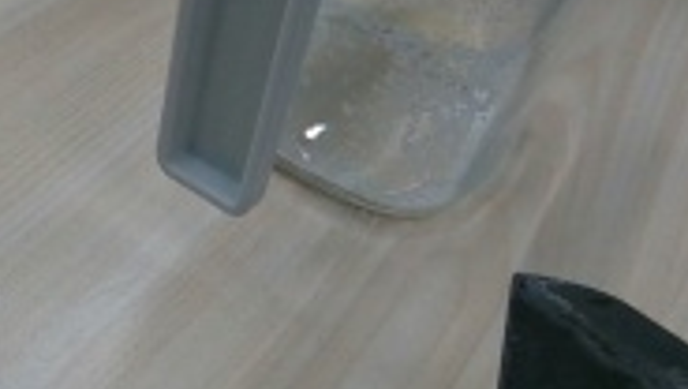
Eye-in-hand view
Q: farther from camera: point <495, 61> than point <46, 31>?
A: No.
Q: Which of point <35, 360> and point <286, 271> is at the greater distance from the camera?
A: point <286, 271>
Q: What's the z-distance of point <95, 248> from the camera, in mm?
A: 167
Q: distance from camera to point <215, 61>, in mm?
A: 141
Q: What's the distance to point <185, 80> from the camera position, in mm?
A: 143
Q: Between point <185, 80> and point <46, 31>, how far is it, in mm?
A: 92
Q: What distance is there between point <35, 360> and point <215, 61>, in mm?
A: 65
